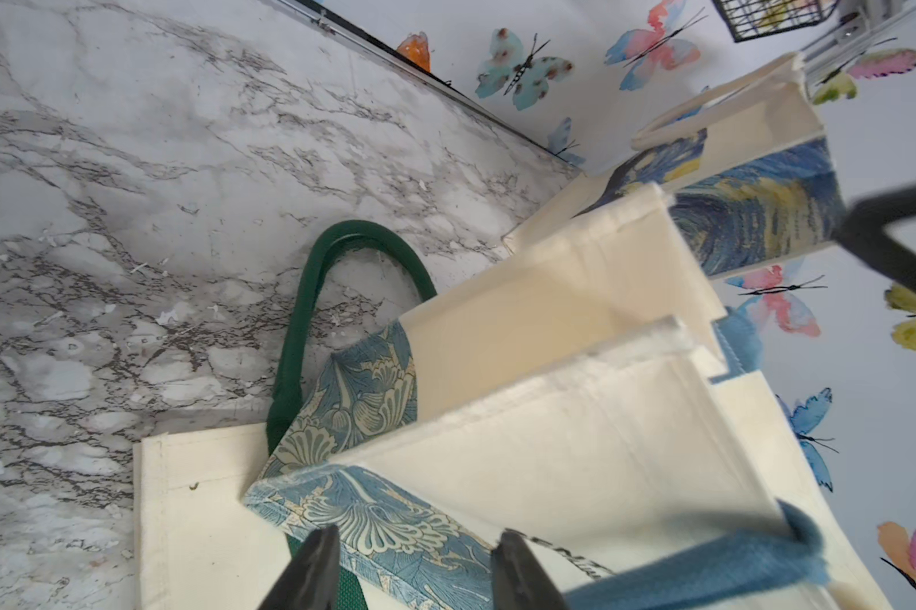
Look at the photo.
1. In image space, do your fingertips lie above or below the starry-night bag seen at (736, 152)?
Below.
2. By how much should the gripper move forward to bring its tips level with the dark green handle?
Roughly 10.7 inches.
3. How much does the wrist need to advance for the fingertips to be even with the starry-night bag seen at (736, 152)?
Roughly 12.3 inches.
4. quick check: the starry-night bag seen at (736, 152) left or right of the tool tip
Right.
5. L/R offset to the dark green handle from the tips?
Left: 2.1 inches.
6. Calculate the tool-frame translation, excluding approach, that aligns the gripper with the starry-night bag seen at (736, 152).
Right: 11.5 inches / up: 2.5 inches.
